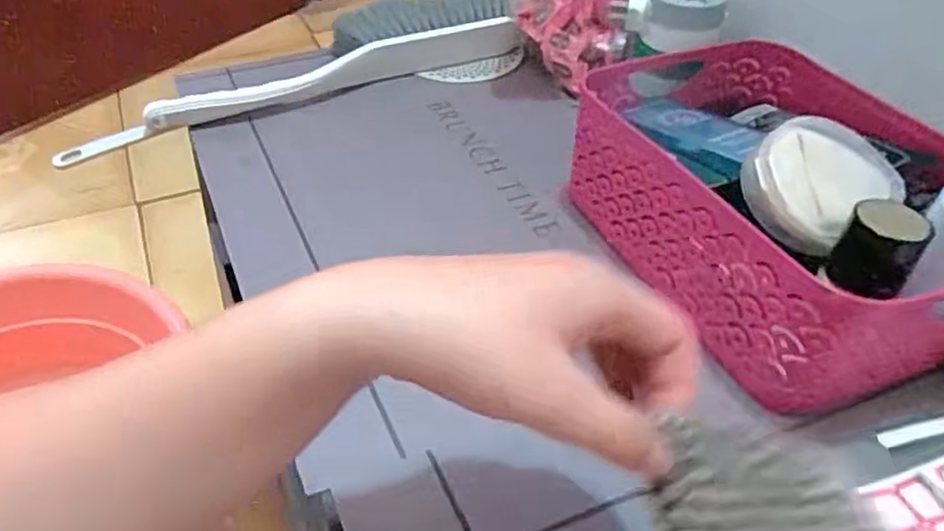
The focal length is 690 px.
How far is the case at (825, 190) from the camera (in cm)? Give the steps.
Endpoints: (757, 222), (869, 142)
Actual span ~ 7.6 cm
Apparent span = sqrt((869 - 757)**2 + (222 - 142)**2) = 138 px
Distance = focal length * actual span / apparent span = 690 * 7.6 / 138 = 38.0 cm
